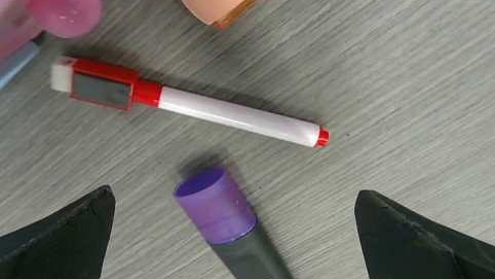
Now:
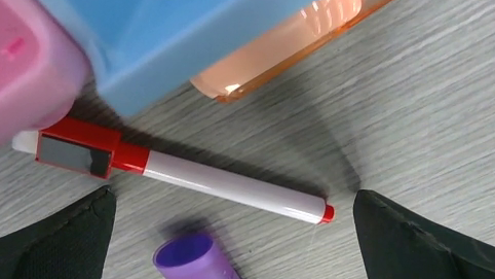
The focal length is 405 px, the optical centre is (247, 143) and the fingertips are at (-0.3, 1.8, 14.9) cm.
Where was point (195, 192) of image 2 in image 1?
[206, 126]
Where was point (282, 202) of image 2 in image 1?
[284, 130]
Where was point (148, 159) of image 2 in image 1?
[162, 92]
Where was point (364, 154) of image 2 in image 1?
[348, 78]
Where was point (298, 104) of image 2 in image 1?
[283, 34]
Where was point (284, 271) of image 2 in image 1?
[294, 208]
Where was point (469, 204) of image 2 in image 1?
[455, 122]
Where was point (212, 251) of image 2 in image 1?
[223, 180]
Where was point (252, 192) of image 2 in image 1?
[256, 121]
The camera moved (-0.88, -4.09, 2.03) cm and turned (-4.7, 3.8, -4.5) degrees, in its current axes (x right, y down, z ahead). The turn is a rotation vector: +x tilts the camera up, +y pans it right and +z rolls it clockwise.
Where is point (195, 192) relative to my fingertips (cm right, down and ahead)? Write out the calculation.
Same point in image 1: (206, 126)
Lens distortion: small
With the camera's turn undone = (206, 126) rotated by (4.7, -3.8, 4.5) degrees = (181, 88)
Parallax in y = 88 - 192 = -104 px
Pixels from centre = 88 - 143 = -55 px
Depth = (focal length * move down - pixels from centre * move ahead) / parallax = (405 * (-4.09) - (-55) * 2.03) / (-104) = (-1656.45 - (-111.65)) / (-104) = -1544.8 / (-104) = 14.9 cm
Right of the camera = (x - centre x) * depth / focal length = (195 - 247) * 14.9 / 405 = -1.9 cm
Down from the camera = (y - centre y) * depth / focal length = (192 - 143) * 14.9 / 405 = 1.8 cm
Offset = (right, down, depth) - fingertips = (-1.9, 1.8, 14.9) - (-0.3, 1.8, 14.9) = (-1.6, 0.0, 0.0) cm
Is that point where the fingertips would close? yes
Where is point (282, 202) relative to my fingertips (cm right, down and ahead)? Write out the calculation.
Same point in image 1: (284, 130)
Lens distortion: small
With the camera's turn undone = (284, 130) rotated by (4.7, -3.8, 4.5) degrees = (259, 99)
Parallax in y = 99 - 202 = -103 px
Pixels from centre = 99 - 143 = -44 px
Depth = (focal length * move down - pixels from centre * move ahead) / parallax = (405 * (-4.09) - (-44) * 2.03) / (-103) = (-1656.45 - (-89.32)) / (-103) = -1567.13 / (-103) = 15.2 cm
Right of the camera = (x - centre x) * depth / focal length = (282 - 247) * 15.2 / 405 = 1.3 cm
Down from the camera = (y - centre y) * depth / focal length = (202 - 143) * 15.2 / 405 = 2.2 cm
Offset = (right, down, depth) - fingertips = (1.3, 2.2, 15.2) - (-0.3, 1.8, 14.9) = (1.6, 0.4, 0.3) cm
Is that point where the fingertips would close? yes
